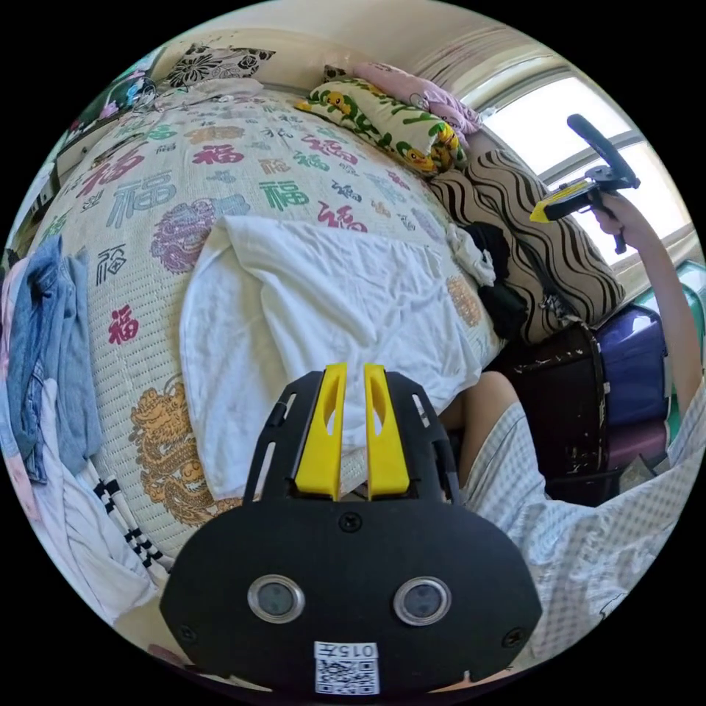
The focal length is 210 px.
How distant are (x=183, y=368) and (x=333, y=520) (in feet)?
0.788

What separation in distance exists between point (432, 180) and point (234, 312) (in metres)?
1.304

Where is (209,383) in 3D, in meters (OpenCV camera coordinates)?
(-0.167, 0.027, 0.198)

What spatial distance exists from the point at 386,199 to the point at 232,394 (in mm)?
660

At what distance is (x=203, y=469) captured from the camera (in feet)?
0.546

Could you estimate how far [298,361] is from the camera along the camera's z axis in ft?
0.831

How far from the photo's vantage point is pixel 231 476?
0.576ft

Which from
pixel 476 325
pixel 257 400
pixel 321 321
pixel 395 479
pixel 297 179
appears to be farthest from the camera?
pixel 476 325

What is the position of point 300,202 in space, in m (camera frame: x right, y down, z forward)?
(-0.116, -0.321, 0.341)

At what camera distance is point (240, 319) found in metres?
0.234

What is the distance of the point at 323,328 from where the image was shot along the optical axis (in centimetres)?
29.1

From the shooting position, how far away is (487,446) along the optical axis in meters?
0.389

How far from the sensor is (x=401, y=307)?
380 mm

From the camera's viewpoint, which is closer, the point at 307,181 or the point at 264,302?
the point at 264,302

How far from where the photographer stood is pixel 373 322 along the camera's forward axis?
33.1 centimetres

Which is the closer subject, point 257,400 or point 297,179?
point 257,400

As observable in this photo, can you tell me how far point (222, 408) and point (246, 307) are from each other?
5.14 inches

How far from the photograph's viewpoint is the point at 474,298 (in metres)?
0.639

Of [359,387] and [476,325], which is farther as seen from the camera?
[476,325]

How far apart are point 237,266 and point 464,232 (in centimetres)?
82.7

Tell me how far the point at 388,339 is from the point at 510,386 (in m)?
0.388

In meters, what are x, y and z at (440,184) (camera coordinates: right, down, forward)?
(0.461, -0.967, 0.841)

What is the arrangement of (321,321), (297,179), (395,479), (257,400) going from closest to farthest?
(395,479), (257,400), (321,321), (297,179)
